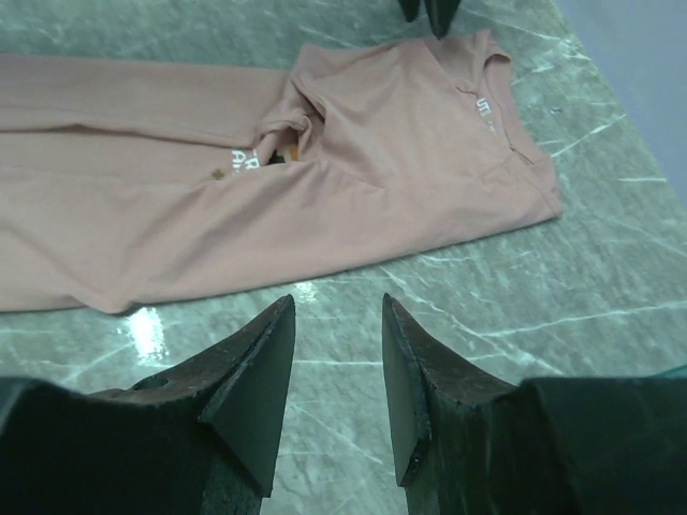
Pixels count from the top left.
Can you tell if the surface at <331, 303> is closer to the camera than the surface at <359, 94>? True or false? True
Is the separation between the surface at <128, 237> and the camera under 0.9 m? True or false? True
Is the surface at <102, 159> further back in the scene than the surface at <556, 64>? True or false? False
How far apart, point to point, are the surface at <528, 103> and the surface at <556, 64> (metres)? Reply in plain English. Just about 0.076 m.
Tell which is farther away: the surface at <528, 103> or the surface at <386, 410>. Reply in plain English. The surface at <528, 103>, by depth.
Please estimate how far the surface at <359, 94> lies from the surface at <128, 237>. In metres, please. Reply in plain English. approx 0.272 m
